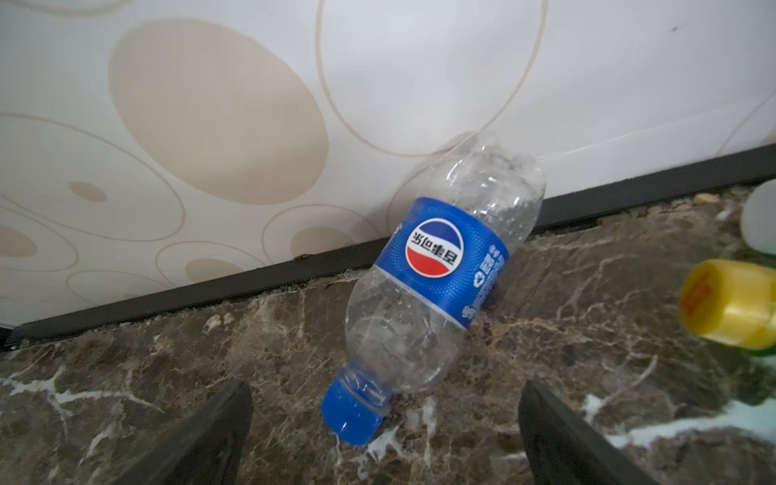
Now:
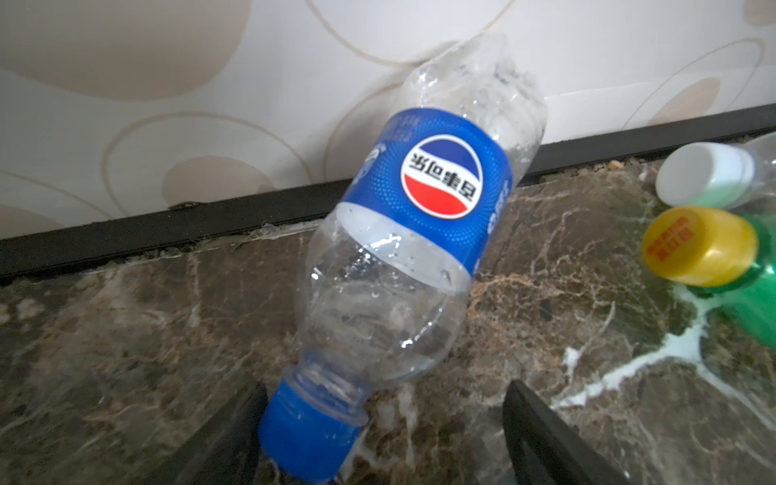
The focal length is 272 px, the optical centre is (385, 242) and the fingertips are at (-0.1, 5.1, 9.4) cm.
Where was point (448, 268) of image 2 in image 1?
[430, 312]
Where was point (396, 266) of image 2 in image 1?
[399, 309]
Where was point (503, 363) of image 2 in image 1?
[517, 397]
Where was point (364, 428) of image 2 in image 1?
[392, 422]
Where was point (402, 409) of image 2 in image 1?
[424, 418]
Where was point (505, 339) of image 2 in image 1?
[521, 377]
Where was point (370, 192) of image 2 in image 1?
[387, 258]
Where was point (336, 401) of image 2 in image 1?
[369, 395]
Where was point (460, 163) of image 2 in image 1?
[446, 238]
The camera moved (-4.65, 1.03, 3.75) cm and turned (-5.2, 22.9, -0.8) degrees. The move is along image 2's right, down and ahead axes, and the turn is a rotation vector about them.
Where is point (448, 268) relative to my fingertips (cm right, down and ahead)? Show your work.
Match in image 1: (430, 312)
Lens distortion: small
With the camera's turn undone = (430, 312) rotated by (5.2, -22.9, 0.8) degrees = (319, 287)
Shift in x = 319 − 448 = -129 px
Pixels from centre = 319 − 385 = -66 px
Depth = (focal length × move right − pixels from centre × move ahead) ÷ shift = (272 × (-4.65) − (-66) × 3.75) ÷ (-129) = (-1264.8 − (-247.5)) ÷ (-129) = -1017.3 ÷ (-129) = 7.9 cm
Right of the camera = (x − centre x) × depth ÷ focal length = (448 − 385) × 7.9 ÷ 272 = 1.8 cm
Down from the camera = (y − centre y) × depth ÷ focal length = (268 − 242) × 7.9 ÷ 272 = 0.8 cm
Offset = (right, down, depth) − fingertips = (1.8, 0.8, 7.9) − (-0.1, 5.1, 9.4) = (1.9, -4.3, -1.5) cm
Would closing now pinch that exact spot? no
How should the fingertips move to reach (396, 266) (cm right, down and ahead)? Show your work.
Match in image 1: (399, 309)
Lens distortion: small
With the camera's turn undone = (399, 309) rotated by (5.2, -22.9, 0.8) degrees = (286, 286)
Shift in x = 286 − 396 = -110 px
Pixels from centre = 286 − 385 = -99 px
Depth = (focal length × move right − pixels from centre × move ahead) ÷ shift = (272 × (-4.65) − (-99) × 3.75) ÷ (-110) = (-1264.8 − (-371.25)) ÷ (-110) = -893.55 ÷ (-110) = 8.1 cm
Right of the camera = (x − centre x) × depth ÷ focal length = (396 − 385) × 8.1 ÷ 272 = 0.3 cm
Down from the camera = (y − centre y) × depth ÷ focal length = (266 − 242) × 8.1 ÷ 272 = 0.7 cm
Offset = (right, down, depth) − fingertips = (0.3, 0.7, 8.1) − (-0.1, 5.1, 9.4) = (0.4, -4.4, -1.3) cm
Would closing now pinch that exact spot? no
